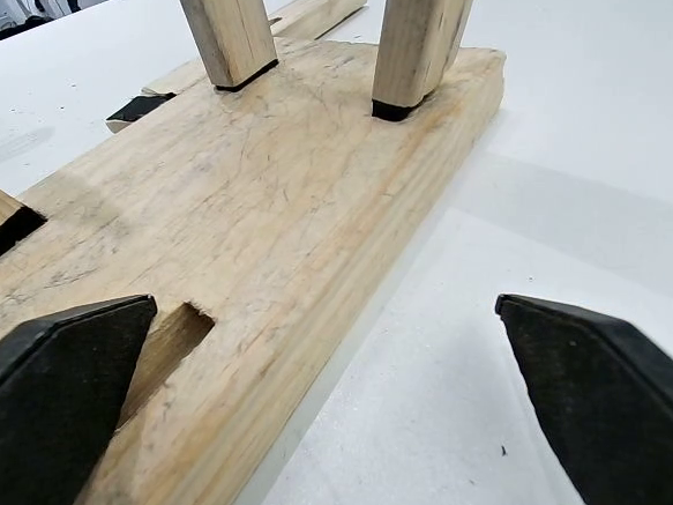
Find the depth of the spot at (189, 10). 165 millimeters
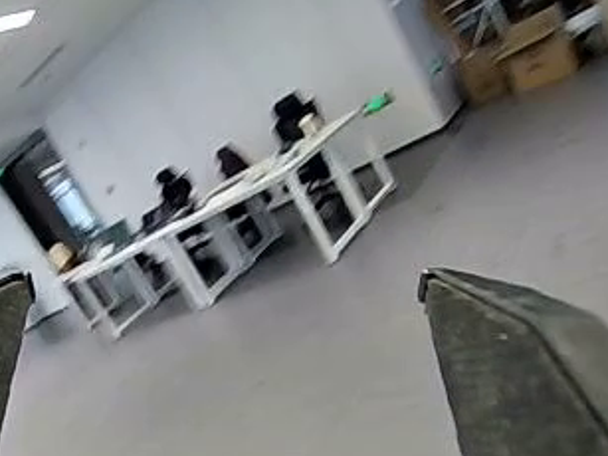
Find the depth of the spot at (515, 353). 75 millimeters
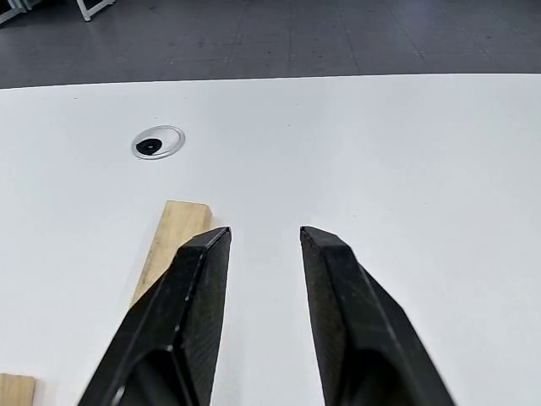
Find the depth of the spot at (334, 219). 218 millimeters
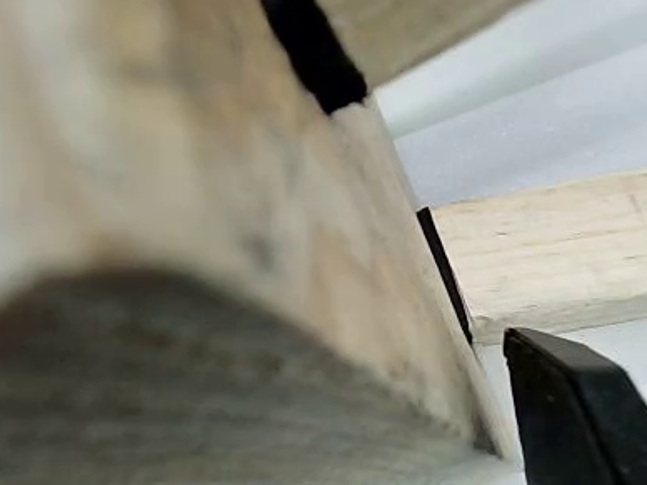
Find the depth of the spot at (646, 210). 123 millimeters
